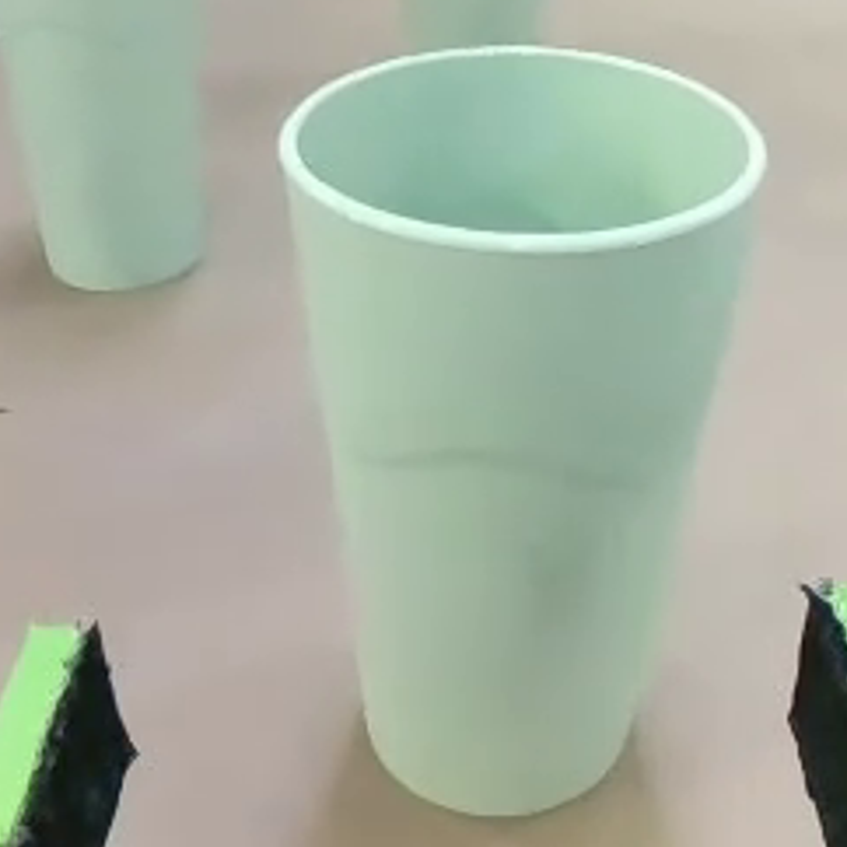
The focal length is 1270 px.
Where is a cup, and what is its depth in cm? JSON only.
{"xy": [498, 194], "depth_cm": 27.6}
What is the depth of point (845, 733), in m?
0.11
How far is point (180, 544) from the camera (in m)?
0.37
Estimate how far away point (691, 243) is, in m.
0.20
